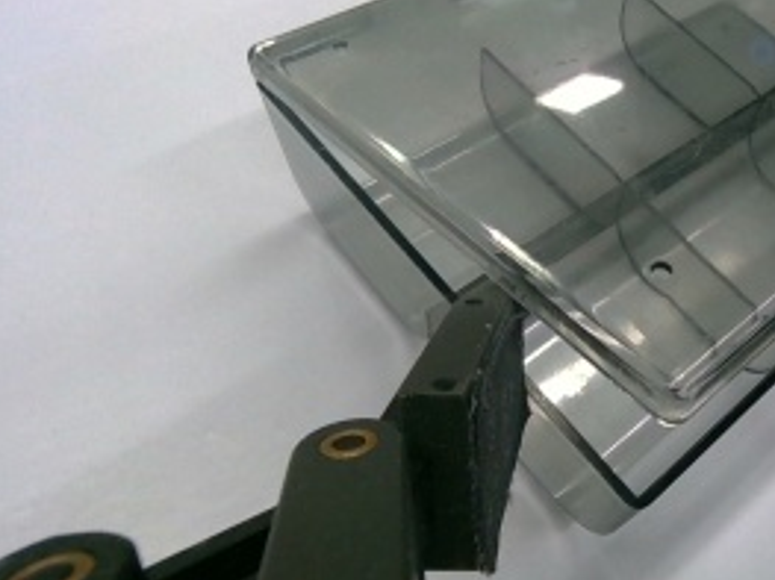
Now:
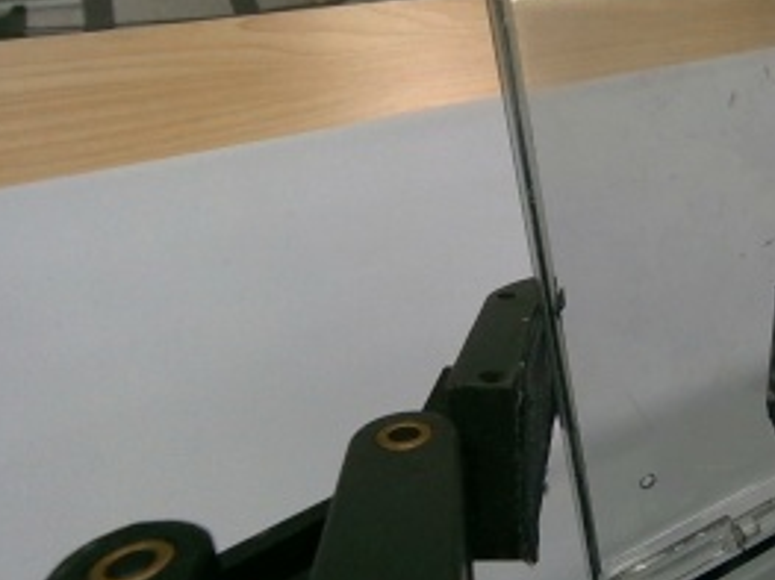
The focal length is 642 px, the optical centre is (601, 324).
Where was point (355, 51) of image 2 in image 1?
out of view
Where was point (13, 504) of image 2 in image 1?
out of view
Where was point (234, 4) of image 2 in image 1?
out of view
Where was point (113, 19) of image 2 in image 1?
out of view
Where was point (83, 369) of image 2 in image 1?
out of view
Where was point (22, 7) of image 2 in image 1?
out of view
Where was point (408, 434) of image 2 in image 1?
on the gripper
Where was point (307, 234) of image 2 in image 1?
out of view
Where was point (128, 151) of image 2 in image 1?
out of view
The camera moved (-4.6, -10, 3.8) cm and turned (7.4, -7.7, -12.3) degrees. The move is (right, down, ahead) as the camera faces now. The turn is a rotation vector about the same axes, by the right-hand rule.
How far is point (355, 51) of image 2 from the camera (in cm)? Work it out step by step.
Match in image 1: out of view, so can't triangulate
Depth ≈ 27.7 cm
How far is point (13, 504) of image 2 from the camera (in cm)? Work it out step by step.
Match in image 1: out of view, so can't triangulate
Depth ≈ 15.1 cm
